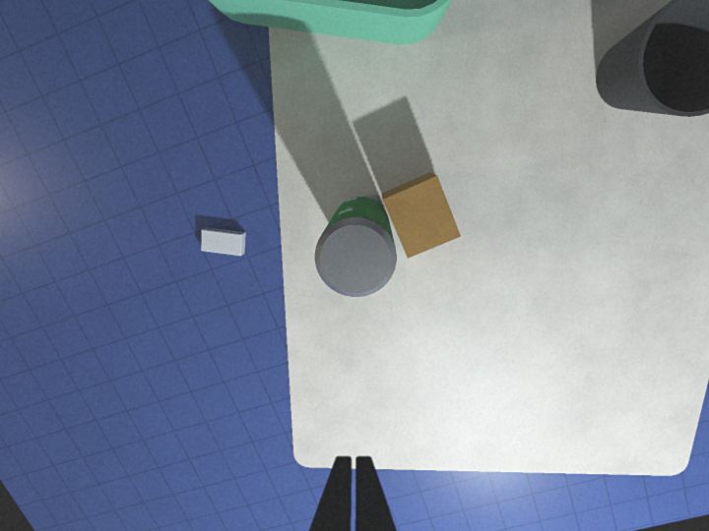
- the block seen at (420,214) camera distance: 13 in
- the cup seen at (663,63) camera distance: 13 in
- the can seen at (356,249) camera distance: 10 in
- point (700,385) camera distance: 17 in
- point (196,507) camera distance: 19 in
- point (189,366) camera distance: 17 in
